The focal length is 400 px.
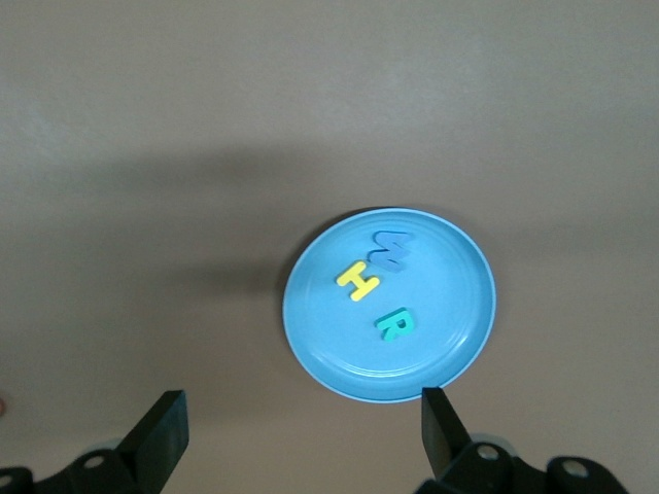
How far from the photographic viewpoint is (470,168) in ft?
1.180

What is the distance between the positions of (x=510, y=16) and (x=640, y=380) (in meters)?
0.395

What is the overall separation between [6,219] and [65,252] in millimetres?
57

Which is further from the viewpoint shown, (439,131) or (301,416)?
(301,416)

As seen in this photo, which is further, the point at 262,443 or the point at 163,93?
the point at 262,443

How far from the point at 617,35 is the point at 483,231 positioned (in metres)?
0.194

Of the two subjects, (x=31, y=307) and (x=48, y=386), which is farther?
(x=48, y=386)

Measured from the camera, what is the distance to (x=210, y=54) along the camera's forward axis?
32.8 centimetres

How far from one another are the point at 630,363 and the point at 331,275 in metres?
0.336

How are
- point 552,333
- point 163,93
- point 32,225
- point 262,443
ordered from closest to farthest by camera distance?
point 163,93, point 32,225, point 552,333, point 262,443

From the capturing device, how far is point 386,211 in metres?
0.342

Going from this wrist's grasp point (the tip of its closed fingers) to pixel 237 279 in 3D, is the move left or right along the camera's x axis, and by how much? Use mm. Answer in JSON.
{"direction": "left", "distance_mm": 79}

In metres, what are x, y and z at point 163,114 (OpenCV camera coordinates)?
(-0.144, -0.115, 0.340)

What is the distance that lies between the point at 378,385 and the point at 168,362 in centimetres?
21.5

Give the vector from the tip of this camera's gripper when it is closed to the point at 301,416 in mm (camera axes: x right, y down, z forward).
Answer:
(-22, 121, 263)

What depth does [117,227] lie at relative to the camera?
365mm

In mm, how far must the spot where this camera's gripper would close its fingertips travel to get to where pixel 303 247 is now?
221

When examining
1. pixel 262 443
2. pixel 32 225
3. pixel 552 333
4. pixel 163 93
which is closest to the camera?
pixel 163 93

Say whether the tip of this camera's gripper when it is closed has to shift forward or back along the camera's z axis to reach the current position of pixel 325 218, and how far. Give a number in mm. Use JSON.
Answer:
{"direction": "forward", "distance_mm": 205}

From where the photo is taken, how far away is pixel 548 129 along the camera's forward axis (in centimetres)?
35.2

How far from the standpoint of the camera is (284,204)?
0.364m

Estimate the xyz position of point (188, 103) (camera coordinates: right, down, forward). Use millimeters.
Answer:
(-122, -124, 338)

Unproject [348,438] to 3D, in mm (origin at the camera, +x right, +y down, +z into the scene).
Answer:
(19, 210, 437)

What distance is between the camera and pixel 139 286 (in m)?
0.381

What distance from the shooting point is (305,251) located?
34.8 cm

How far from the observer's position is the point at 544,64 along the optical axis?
33.7 cm

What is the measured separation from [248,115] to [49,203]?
0.650 ft
